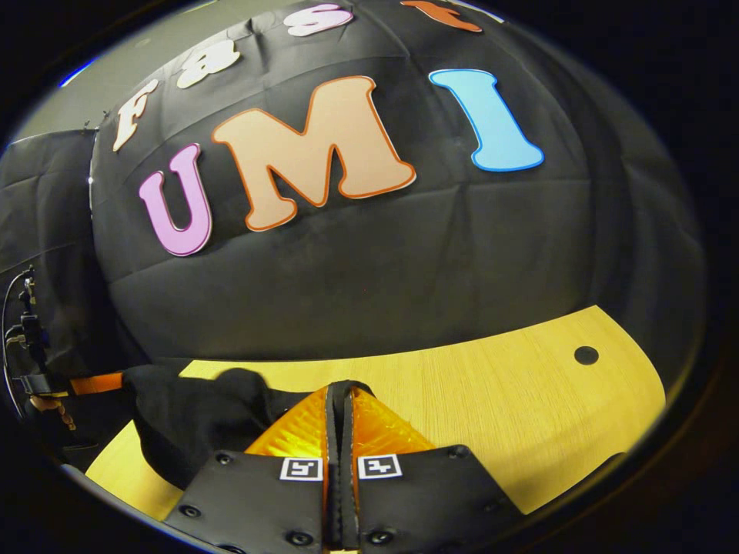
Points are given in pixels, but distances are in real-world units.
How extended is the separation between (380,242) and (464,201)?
18.1 centimetres

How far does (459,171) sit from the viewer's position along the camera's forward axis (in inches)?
16.03

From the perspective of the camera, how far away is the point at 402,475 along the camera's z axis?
0.176 ft

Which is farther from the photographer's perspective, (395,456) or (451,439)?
(451,439)

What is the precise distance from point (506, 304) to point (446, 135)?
0.385 metres

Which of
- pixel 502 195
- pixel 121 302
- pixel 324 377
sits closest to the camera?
pixel 502 195

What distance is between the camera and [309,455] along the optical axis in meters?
0.068

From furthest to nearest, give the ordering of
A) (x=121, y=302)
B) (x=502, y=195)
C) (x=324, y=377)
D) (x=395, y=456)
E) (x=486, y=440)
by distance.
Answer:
(x=121, y=302) > (x=324, y=377) > (x=502, y=195) > (x=486, y=440) > (x=395, y=456)

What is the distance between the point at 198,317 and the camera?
1.887ft

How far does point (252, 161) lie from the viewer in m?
0.435

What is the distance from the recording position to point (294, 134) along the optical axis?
410 millimetres

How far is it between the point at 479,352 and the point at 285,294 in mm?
418

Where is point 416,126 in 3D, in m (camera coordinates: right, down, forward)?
(0.099, -0.314, 0.387)

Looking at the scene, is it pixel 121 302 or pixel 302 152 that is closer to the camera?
pixel 302 152

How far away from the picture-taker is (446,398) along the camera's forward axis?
34.1 cm

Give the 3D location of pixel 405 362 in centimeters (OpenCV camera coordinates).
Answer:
(7.5, 18.6, 47.2)

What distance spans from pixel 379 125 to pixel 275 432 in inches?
19.89

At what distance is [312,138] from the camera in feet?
1.350

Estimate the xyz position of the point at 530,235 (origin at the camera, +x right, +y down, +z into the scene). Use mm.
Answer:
(319, -100, 420)

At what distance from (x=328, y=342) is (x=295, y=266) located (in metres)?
0.205

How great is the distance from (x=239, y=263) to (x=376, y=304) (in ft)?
1.047

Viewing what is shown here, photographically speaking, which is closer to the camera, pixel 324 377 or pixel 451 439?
pixel 451 439

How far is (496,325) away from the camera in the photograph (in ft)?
1.586
